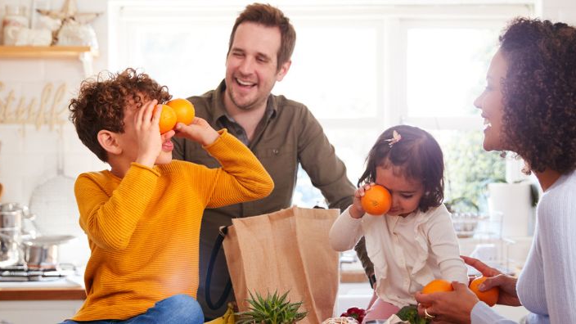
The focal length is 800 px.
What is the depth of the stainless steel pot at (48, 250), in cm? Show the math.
Endpoints: (23, 241), (73, 239)
Physical size ≈ 22.1 cm
Apparent size = √((73 - 23)² + (241 - 239)²) = 50 px
Distance = focal length × physical size / apparent size = 800 × 22.1 / 50 = 353.6 cm
